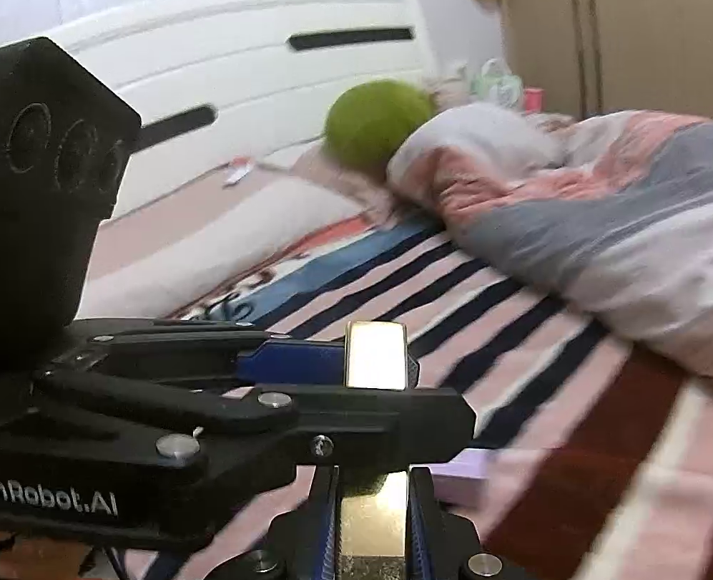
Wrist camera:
Q1. Guess how far point <33, 298> is from the lens. Use centimeters. Tell me briefly.
A1. Estimated at 9.8cm.

Q2. Say the depth of point <303, 137>. Use centimeters. Tell me briefly.
A2. 117.0cm or so.

Q3. Work out how far point <433, 379> is from the camera's viewpoint. Use centimeters. Answer in a sentence.
A3. The depth is 41.3cm.

Q4. Find the distance between point <673, 81> and the camera. Use centimeters. Answer in a sentence.
A4. It's roughly 137.1cm from the lens.

Q5. Please tell me the depth of point <448, 124> as seen from the camera. Use centimeters. Tell me briefly.
A5. 66.9cm or so.

Q6. Please report the distance between the lens and point <562, 127>. Use centimeters. Tell me briefly.
A6. 84.2cm from the camera.

Q7. How far from the camera would you say point <383, 75> is? Use centimeters. Tell me briefly.
A7. Roughly 132.2cm from the viewpoint.

